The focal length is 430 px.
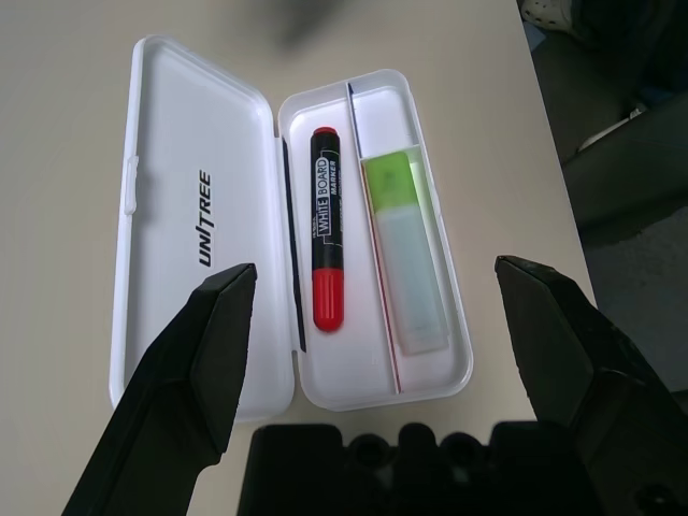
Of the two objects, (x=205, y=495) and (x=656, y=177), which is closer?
(x=205, y=495)

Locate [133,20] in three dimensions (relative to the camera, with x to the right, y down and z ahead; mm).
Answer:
(-176, -201, 353)

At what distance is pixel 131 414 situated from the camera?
0.071 metres

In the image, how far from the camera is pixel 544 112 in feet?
0.801

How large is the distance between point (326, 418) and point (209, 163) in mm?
148

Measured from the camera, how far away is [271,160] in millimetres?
261

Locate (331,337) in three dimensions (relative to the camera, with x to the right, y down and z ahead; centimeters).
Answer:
(-0.7, 4.1, 22.8)

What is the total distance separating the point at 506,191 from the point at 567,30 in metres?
1.114

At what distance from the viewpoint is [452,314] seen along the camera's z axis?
0.715ft

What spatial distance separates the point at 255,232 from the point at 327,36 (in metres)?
0.163

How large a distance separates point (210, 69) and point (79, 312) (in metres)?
0.172

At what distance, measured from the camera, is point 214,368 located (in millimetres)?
91

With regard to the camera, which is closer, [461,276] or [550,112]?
[461,276]

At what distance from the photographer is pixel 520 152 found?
239mm

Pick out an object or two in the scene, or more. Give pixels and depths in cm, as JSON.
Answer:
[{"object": "red marker", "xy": [328, 241], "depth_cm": 23.5}]

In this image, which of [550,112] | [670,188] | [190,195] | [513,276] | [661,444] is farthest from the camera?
[550,112]

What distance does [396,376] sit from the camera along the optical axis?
8.42 inches

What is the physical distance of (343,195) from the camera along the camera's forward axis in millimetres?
254
